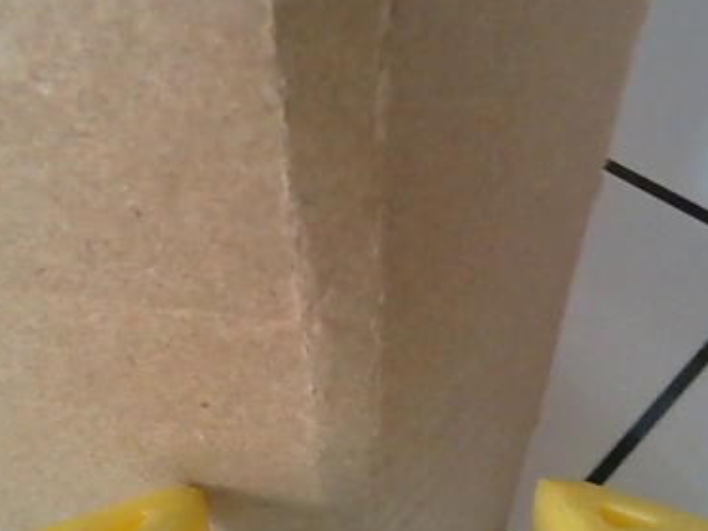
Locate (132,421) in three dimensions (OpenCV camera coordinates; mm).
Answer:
(-25, 18, 87)

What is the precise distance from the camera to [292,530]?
95 mm

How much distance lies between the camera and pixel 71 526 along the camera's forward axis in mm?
79

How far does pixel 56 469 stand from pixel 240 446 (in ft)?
0.101

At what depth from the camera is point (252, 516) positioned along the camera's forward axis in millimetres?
94

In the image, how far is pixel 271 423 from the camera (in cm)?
8.0

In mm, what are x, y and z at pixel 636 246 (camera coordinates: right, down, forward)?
(77, -5, 204)

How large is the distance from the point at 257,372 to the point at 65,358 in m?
0.023

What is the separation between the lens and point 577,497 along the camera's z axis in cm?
8.3

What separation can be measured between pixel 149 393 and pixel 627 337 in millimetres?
144

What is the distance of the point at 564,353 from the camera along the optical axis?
0.197 m

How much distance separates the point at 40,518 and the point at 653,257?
0.525ft

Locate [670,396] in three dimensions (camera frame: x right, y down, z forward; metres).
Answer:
(0.076, 0.032, 0.182)

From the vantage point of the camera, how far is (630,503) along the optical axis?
8.2 centimetres

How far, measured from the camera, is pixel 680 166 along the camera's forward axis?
0.211 m

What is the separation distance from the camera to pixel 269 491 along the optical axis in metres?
0.090
